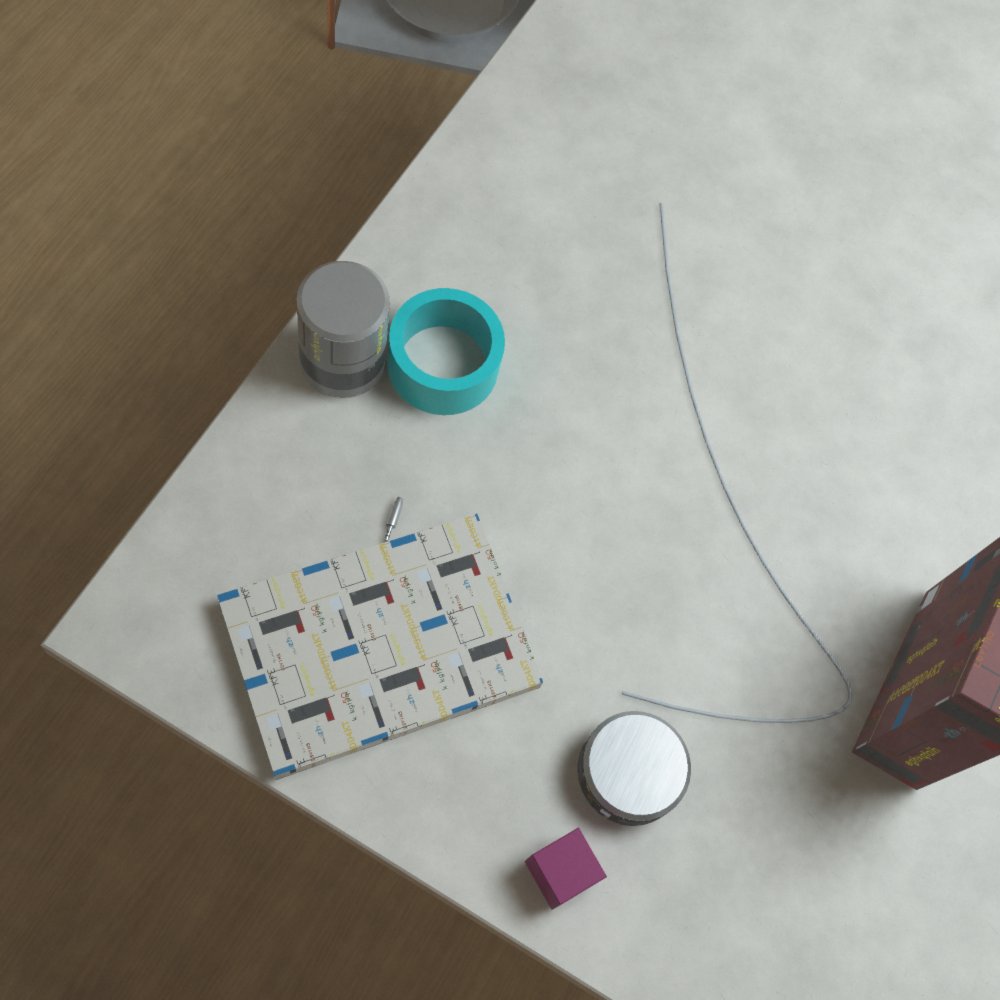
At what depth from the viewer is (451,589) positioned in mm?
1093

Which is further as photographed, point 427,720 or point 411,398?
point 411,398

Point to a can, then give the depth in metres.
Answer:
(342, 328), 1.067 metres

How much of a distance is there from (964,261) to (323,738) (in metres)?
0.757

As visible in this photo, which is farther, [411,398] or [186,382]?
[186,382]

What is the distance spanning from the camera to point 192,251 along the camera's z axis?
2025mm

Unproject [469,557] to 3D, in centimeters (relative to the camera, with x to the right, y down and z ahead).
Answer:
(-2.5, 4.7, 110.5)

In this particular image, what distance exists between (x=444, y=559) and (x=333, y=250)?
106.5 centimetres

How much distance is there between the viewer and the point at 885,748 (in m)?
1.058

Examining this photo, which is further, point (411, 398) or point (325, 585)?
point (411, 398)

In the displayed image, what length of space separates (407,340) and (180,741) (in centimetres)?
80.0

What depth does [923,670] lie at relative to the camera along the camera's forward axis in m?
1.030

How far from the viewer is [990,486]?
3.963ft

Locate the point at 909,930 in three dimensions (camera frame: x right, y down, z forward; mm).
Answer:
(319, 336, 1054)

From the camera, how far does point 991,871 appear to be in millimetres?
1079

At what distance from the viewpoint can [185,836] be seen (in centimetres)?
171.4

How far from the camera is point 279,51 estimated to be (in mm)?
2178

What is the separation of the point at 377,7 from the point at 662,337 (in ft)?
4.075
